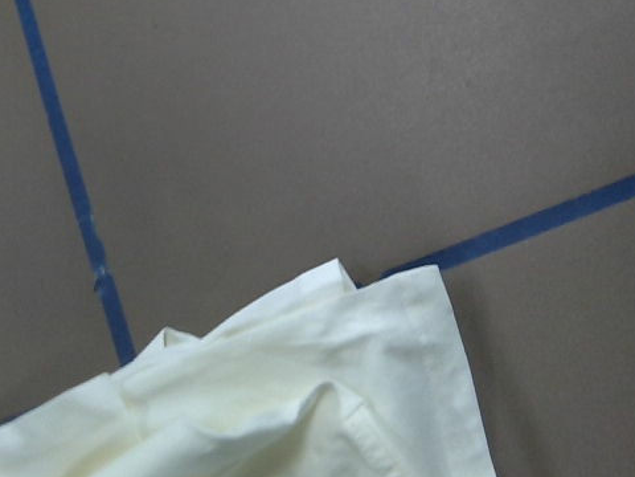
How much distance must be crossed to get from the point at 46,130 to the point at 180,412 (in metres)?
0.185

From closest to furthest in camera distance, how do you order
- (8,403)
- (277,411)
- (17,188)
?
(277,411) < (8,403) < (17,188)

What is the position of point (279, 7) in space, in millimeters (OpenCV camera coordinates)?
(-21, -127, 338)

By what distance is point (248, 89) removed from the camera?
13.04 inches

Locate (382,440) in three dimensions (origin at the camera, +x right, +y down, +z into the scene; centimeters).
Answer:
(2.7, 8.5, 25.8)

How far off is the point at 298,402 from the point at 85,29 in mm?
251

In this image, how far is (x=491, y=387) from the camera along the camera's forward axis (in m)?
0.278

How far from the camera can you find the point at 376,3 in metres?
0.328

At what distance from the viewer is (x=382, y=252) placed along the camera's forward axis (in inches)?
11.82

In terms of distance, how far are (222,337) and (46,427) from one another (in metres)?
0.087

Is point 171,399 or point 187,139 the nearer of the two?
point 171,399

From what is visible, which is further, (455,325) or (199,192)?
(199,192)

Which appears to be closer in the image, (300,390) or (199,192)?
(300,390)

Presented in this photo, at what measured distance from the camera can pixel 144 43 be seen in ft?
1.145

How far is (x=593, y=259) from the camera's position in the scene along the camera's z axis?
282 mm

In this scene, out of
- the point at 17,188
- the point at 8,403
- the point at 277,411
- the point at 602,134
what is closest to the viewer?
the point at 277,411

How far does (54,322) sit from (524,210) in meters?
0.247

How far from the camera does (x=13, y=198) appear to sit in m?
0.344

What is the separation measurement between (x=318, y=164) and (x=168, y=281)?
9.9cm

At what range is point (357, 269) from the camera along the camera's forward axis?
300 mm

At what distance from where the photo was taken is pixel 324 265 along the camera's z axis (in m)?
0.296

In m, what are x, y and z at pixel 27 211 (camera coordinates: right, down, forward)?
(-0.164, -0.015, 0.341)

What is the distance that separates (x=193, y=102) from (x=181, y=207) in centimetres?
5.9
